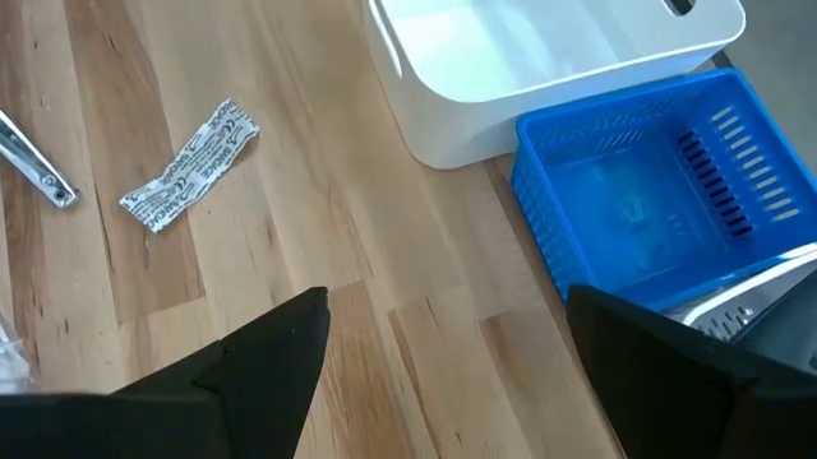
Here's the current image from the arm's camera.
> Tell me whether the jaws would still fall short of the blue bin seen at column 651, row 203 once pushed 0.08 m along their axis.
yes
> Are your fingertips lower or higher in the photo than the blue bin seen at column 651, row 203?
lower
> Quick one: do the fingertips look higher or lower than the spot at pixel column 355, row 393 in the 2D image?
higher
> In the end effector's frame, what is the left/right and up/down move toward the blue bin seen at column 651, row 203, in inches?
right 5.6 in, down 0.9 in
